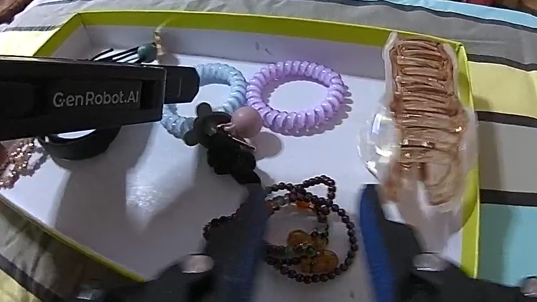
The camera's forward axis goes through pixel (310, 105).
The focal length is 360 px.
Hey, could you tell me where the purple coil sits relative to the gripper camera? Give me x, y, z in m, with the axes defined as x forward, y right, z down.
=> [0.179, -0.009, 0.009]
